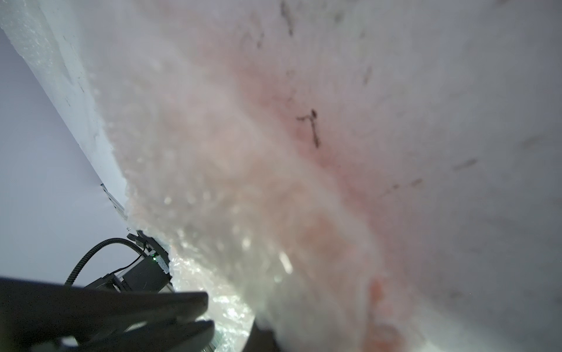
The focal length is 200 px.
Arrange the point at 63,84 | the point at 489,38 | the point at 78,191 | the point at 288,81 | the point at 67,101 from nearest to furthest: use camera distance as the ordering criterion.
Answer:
the point at 489,38 < the point at 288,81 < the point at 63,84 < the point at 67,101 < the point at 78,191

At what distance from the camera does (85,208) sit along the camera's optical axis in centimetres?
54.2

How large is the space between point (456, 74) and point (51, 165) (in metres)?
0.706

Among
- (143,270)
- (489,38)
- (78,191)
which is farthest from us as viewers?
(78,191)

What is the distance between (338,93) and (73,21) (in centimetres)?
19.2

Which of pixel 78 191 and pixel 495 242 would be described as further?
pixel 78 191

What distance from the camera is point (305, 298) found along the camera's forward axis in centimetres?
6.5

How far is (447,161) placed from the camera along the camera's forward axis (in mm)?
45

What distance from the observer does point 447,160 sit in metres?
0.044

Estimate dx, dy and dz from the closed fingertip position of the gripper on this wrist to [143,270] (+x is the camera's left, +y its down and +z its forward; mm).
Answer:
(239, 109, 255)

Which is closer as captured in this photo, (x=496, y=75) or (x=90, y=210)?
(x=496, y=75)

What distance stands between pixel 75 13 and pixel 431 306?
0.768ft

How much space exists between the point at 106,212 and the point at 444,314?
76.3cm

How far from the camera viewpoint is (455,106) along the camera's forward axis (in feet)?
0.130

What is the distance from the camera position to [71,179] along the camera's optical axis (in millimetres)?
497

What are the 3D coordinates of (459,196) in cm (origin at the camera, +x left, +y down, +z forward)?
(-4.3, 0.5, 4.6)

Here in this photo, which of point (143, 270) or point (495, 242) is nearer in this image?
point (495, 242)

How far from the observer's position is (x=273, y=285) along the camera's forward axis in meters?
0.071

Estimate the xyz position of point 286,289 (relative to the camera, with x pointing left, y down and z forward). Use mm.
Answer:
(-3, 37, 68)

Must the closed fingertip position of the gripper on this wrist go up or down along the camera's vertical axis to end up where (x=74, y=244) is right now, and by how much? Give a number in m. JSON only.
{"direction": "down", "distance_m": 0.135}

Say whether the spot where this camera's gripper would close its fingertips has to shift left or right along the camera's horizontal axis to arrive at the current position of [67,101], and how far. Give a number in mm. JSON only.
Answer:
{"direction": "left", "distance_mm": 287}

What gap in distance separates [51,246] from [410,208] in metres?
0.807

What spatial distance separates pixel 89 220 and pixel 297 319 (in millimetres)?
735

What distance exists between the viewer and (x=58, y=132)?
0.442 m

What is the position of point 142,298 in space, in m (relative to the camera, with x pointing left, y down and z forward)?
(0.056, 0.048, 0.082)

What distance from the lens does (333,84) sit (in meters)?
0.051

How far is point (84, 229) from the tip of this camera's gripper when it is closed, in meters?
0.725
